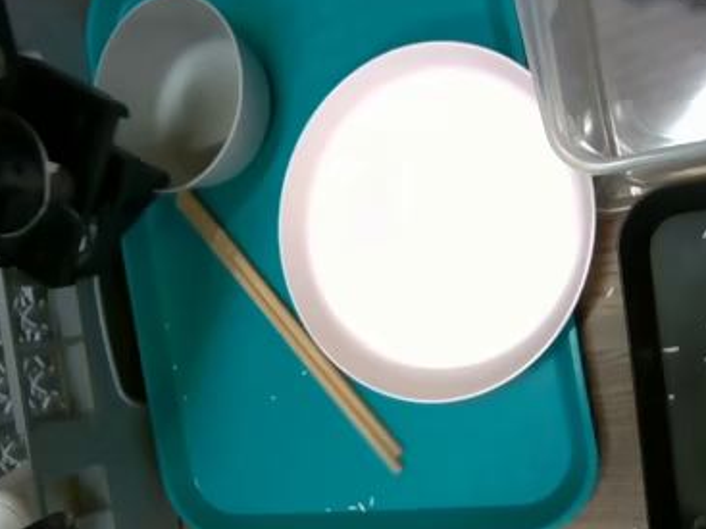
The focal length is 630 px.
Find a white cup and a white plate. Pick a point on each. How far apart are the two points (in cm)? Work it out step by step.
White cup: at (179, 72), depth ≈ 42.5 cm
White plate: at (439, 210), depth ≈ 34.8 cm
Difference in the image plane ≈ 20.2 cm
Depth difference = 42.5 − 34.8 = 7.7 cm
Distance = √(difference in the image plane² + depth difference²) = √(20.2² + 7.7²) = 21.6 cm
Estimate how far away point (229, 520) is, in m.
0.435
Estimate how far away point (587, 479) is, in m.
0.312
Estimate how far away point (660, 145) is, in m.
0.293
